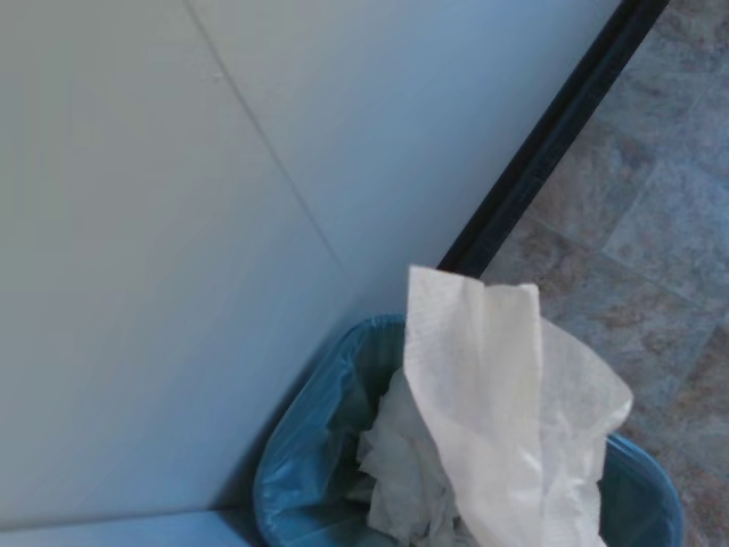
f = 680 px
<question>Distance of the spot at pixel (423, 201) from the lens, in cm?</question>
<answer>75.2 cm</answer>
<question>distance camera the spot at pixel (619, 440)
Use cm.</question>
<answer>63.6 cm</answer>
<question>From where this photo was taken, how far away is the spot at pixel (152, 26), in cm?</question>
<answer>27.7 cm</answer>
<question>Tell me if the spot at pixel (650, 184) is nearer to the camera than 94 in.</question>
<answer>Yes</answer>
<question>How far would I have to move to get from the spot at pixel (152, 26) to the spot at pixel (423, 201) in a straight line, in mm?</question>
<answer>496 mm</answer>
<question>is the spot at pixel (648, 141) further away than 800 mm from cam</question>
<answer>Yes</answer>
